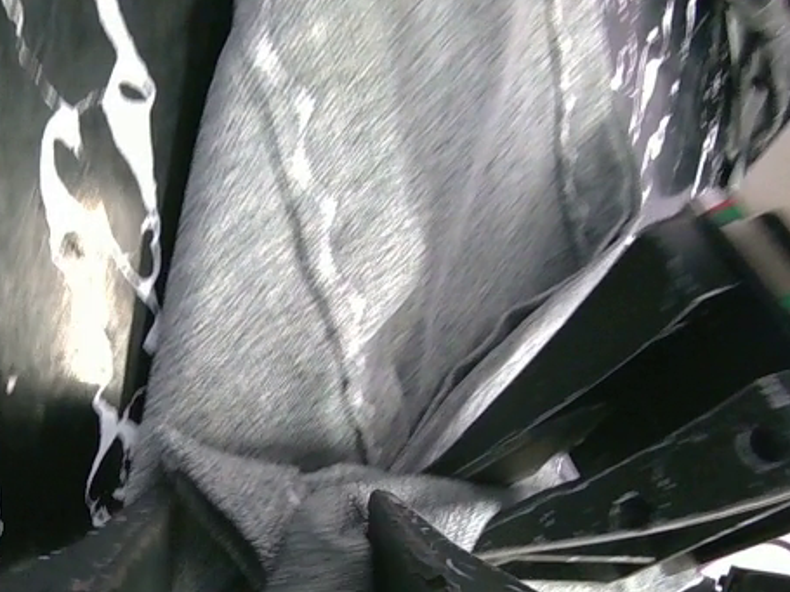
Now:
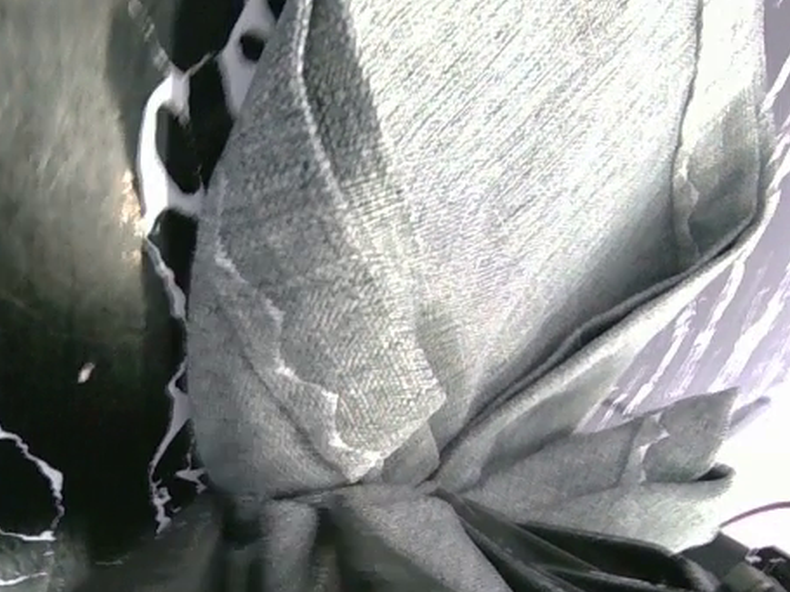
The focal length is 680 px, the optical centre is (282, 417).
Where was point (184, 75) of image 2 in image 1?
[74, 110]
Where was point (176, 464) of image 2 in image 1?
[112, 482]
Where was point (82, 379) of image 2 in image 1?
[10, 387]
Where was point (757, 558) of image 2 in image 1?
[721, 583]
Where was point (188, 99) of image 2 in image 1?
[79, 133]
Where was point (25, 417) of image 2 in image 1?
out of view
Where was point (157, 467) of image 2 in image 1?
[92, 485]
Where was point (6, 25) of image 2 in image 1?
out of view
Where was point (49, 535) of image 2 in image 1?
out of view
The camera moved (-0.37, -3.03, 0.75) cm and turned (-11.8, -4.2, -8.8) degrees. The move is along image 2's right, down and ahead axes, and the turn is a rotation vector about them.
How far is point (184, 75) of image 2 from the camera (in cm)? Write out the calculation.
Match in image 1: (74, 110)
Lens distortion: small
Corrected for the turn = (74, 110) rotated by (11.8, 4.2, 8.8) degrees = (170, -100)
Parallax in y = -100 − 75 = -175 px
Pixels from centre = -100 − 417 = -517 px
Depth = (focal length × move down − pixels from centre × move ahead) ÷ parallax = (680 × (-3.03) − (-517) × 0.75) ÷ (-175) = (-2060.4 − (-387.75)) ÷ (-175) = -1672.65 ÷ (-175) = 9.6 cm
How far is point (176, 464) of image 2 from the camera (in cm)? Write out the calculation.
Match in image 1: (112, 482)
Lens distortion: small
Corrected for the turn = (112, 482) rotated by (11.8, 4.2, 8.8) degrees = (166, 319)
Parallax in y = 319 − 464 = -145 px
Pixels from centre = 319 − 417 = -98 px
Depth = (focal length × move down − pixels from centre × move ahead) ÷ parallax = (680 × (-3.03) − (-98) × 0.75) ÷ (-145) = (-2060.4 − (-73.5)) ÷ (-145) = -1986.9 ÷ (-145) = 13.7 cm
